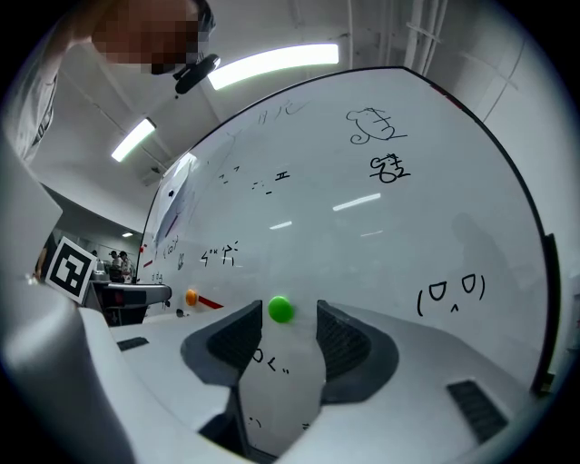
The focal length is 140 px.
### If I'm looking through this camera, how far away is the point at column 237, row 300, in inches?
6.6

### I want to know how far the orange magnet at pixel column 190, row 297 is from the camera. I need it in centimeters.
19.8

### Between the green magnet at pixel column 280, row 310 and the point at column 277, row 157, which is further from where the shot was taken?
point at column 277, row 157

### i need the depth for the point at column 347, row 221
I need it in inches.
5.7

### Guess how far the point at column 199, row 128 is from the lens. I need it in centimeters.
175.0

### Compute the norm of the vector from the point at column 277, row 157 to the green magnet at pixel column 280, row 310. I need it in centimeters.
23.1

